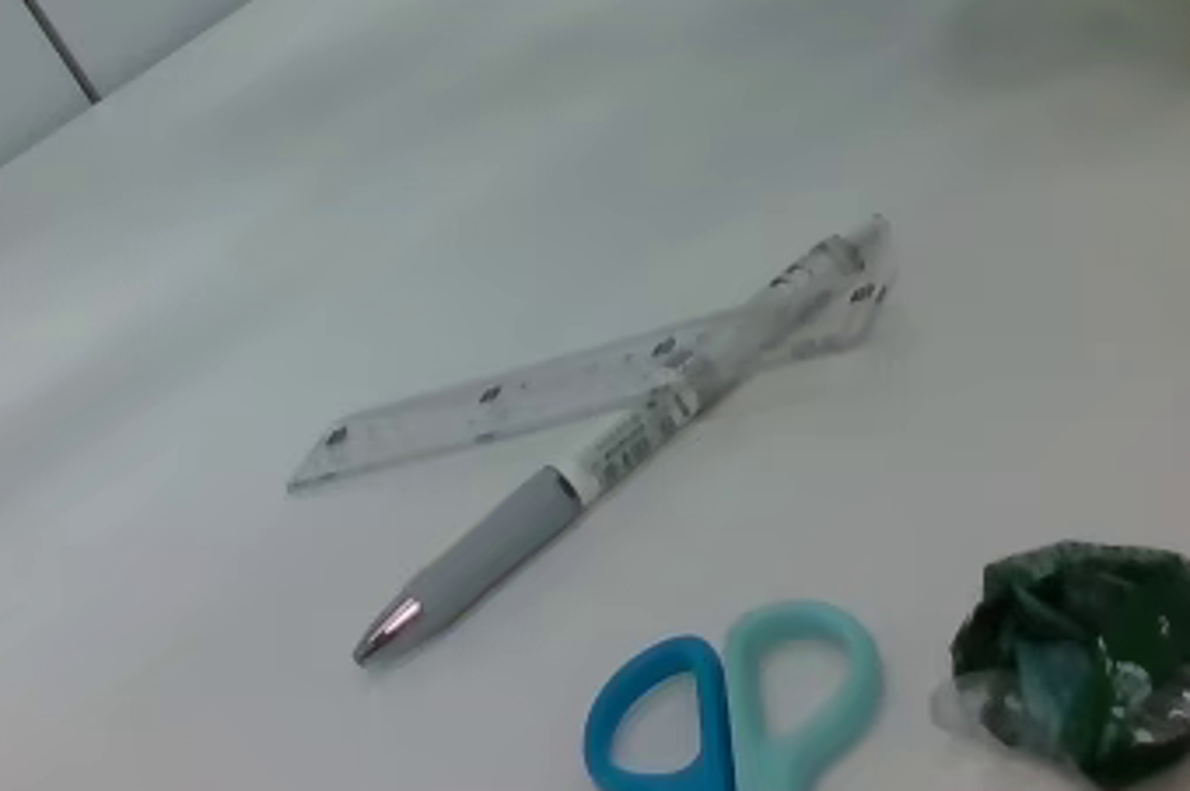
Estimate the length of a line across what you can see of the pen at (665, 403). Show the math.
Physical size ≈ 14.8 cm
Edge pixels: (357, 662), (883, 221)
Apparent size = √((883 − 357)² + (662 − 221)²) = 686 px
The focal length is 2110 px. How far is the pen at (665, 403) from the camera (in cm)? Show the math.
Distance = focal length × physical size / apparent size = 2110 × 14.8 / 686 = 45.5 cm
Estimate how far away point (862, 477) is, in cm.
40.0
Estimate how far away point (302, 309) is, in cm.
58.7
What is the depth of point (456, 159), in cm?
62.7
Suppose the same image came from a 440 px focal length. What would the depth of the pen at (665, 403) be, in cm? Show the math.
Distance = focal length × physical size / apparent size = 440 × 14.8 / 686 = 9.5 cm
